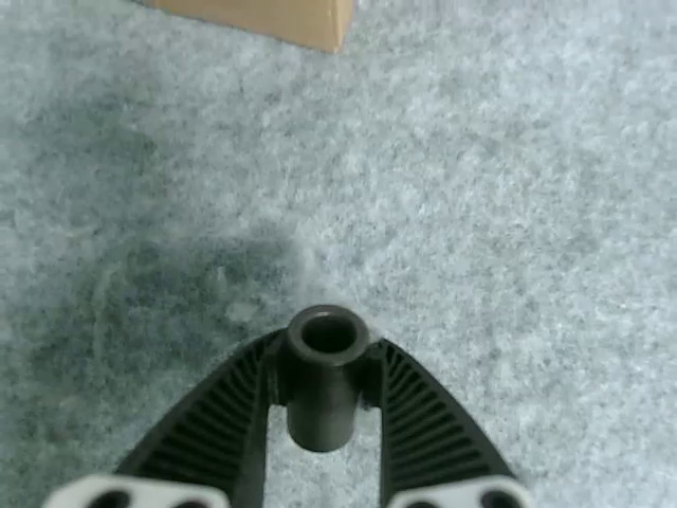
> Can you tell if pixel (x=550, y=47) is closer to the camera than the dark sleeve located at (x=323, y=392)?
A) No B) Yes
A
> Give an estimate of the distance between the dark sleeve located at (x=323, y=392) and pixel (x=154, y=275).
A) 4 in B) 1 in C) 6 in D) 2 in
A
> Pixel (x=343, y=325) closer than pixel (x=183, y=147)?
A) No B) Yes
B
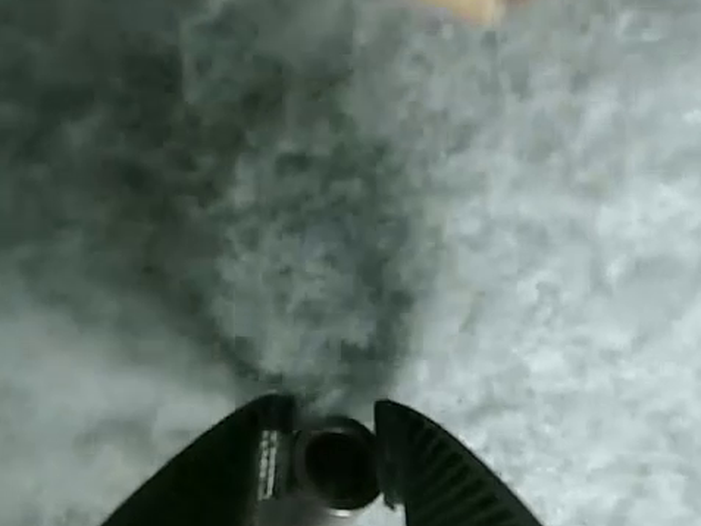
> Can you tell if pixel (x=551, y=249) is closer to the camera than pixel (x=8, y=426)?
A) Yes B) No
A
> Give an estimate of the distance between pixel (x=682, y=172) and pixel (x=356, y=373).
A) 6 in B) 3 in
B
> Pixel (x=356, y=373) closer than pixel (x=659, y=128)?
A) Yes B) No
B
